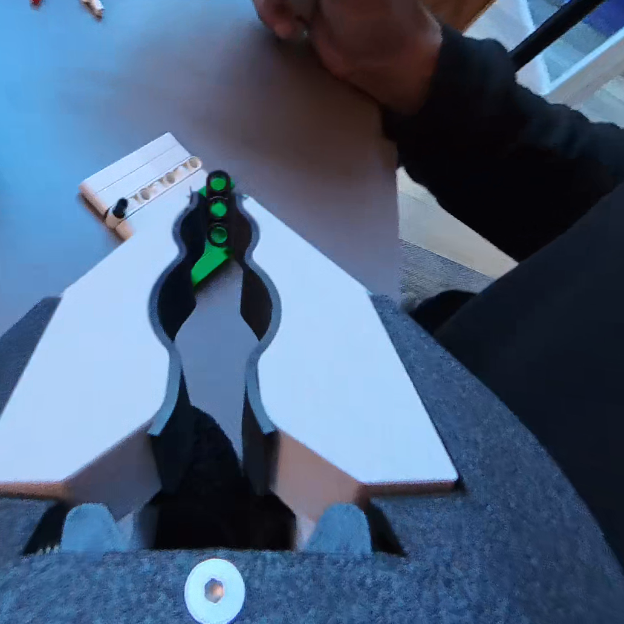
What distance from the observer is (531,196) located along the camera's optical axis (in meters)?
0.35

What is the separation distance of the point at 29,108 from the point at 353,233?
17.3 centimetres

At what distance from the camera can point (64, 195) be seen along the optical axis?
18.4 cm

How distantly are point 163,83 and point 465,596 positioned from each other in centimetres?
24.8

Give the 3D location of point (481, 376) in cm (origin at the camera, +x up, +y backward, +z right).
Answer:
(-3.1, -28.9, 8.6)

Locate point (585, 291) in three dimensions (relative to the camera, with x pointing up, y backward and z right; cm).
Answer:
(1.5, -28.8, 13.8)

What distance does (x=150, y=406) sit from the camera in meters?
0.07

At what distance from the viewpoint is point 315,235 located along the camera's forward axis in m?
0.25

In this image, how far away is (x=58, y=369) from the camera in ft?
0.25

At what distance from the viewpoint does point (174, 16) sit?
9.92 inches

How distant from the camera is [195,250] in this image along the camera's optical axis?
0.397ft

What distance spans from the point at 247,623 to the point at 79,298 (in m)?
0.06

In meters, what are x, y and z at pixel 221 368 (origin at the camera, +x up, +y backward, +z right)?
(-0.021, -0.200, -0.039)

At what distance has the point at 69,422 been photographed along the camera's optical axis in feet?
0.23

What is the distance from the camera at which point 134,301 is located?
3.56 inches
